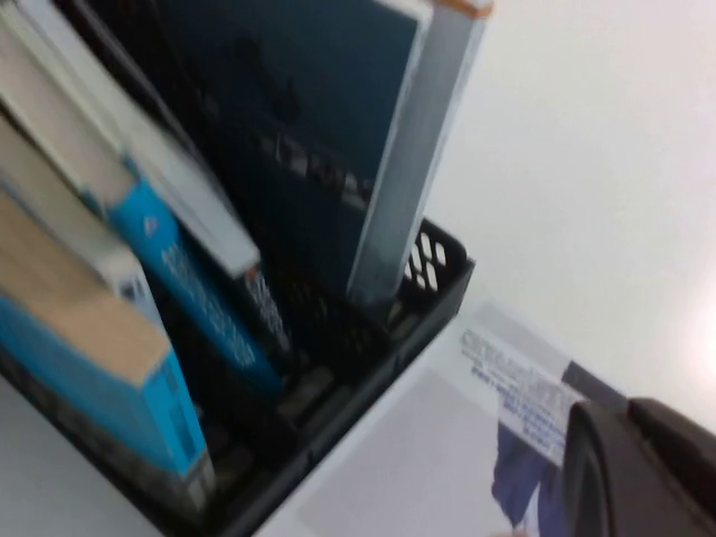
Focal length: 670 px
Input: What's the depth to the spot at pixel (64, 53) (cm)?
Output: 28.5 centimetres
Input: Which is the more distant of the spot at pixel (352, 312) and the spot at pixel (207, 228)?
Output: The spot at pixel (352, 312)
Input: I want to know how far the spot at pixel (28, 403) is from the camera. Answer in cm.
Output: 46.3 centimetres
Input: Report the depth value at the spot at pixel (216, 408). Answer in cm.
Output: 43.9 centimetres
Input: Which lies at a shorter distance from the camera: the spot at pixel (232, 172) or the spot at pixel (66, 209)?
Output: The spot at pixel (66, 209)
